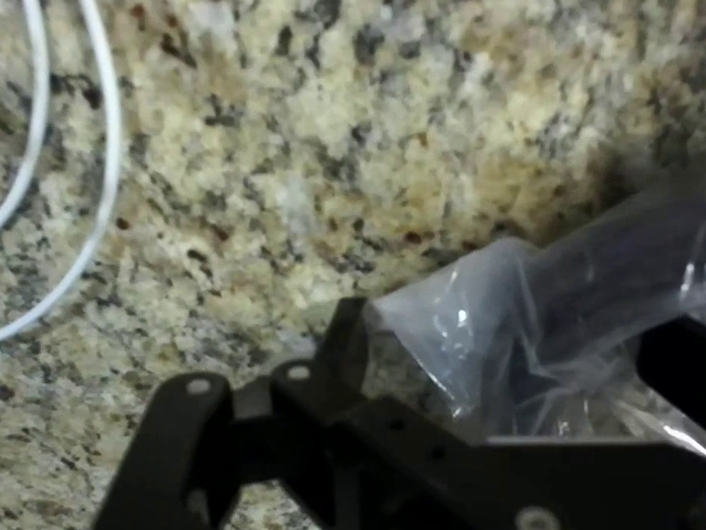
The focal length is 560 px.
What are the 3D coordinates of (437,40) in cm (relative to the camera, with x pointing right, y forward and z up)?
(1.8, 11.8, 4.8)

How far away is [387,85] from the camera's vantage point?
4.90 inches

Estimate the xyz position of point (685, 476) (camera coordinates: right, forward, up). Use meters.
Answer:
(0.052, 0.083, -0.033)

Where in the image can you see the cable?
[113,134]

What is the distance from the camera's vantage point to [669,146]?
0.400 ft

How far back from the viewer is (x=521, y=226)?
13.8cm

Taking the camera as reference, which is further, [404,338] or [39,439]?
[39,439]

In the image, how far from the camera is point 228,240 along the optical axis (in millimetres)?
151

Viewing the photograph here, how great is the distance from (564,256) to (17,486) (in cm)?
21.3

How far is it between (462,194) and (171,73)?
7.3cm

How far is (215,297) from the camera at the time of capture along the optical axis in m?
0.16

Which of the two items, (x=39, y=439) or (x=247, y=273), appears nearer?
(x=247, y=273)

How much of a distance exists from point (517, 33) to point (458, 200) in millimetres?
40

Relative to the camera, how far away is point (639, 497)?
0.08 m

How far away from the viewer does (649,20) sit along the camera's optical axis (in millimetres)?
110

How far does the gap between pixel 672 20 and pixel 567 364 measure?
0.07 m

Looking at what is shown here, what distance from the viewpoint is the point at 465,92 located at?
0.12 meters

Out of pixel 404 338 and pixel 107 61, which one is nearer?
pixel 107 61
